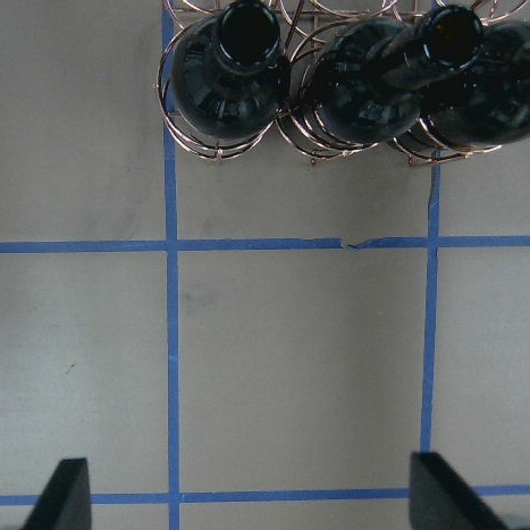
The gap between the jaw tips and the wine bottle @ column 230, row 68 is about 15.6 cm.
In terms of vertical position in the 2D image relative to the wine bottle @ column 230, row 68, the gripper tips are further down.
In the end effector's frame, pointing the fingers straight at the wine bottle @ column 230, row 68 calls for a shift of 0.2 cm to the left and 13.8 cm up.
